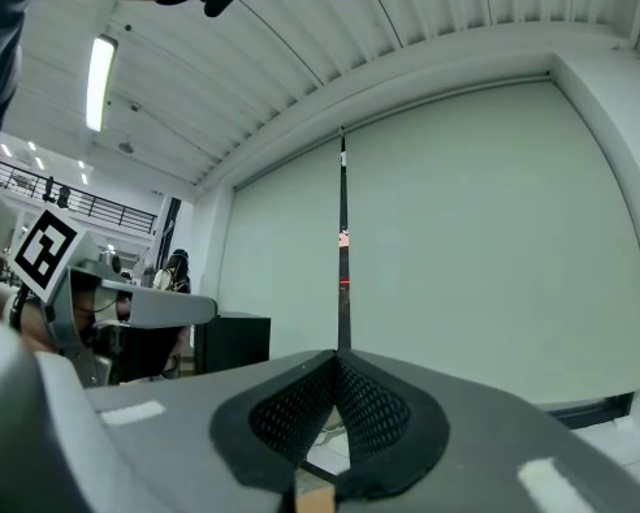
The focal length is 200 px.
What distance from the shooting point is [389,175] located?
1.160 meters

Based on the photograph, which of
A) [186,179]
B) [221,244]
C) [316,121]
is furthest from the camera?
[186,179]

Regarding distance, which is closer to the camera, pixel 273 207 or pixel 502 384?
pixel 502 384

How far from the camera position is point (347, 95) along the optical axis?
4.048 feet

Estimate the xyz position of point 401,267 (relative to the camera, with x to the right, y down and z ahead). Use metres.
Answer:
(0.449, 0.063, 1.029)

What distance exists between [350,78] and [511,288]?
1.758m

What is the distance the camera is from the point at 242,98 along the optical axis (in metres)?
1.492

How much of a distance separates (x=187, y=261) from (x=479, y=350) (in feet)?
8.179

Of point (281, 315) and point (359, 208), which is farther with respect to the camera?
point (281, 315)

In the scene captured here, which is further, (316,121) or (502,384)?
(316,121)

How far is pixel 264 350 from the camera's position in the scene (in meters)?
0.976

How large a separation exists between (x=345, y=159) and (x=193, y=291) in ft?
7.581

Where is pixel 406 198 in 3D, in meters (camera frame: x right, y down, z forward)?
(0.507, -0.344, 1.064)

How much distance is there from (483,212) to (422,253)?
1.250ft

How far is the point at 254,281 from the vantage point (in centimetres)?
179.7

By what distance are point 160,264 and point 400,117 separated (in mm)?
7108

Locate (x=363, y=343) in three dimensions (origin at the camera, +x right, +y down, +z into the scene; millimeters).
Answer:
(255, 522, 1104)

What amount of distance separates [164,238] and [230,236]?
5129mm

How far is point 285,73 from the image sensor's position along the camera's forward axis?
1.264 meters

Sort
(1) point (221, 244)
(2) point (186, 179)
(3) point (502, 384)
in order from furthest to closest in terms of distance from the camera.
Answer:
(2) point (186, 179) > (1) point (221, 244) > (3) point (502, 384)

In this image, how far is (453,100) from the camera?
0.929 meters

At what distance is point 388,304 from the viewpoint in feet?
3.423

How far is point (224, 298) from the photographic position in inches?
83.00
